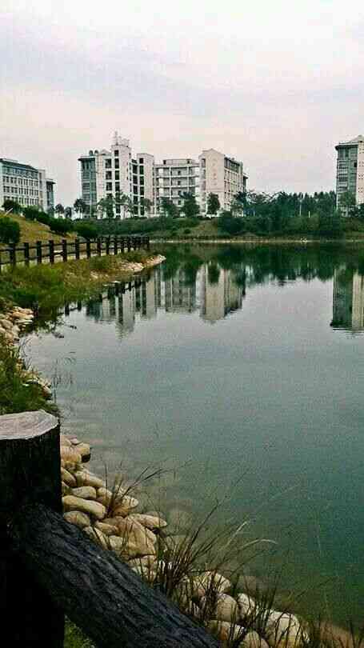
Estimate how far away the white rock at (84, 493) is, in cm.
495.5
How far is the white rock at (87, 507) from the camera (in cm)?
461.3
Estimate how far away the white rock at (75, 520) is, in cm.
431.2
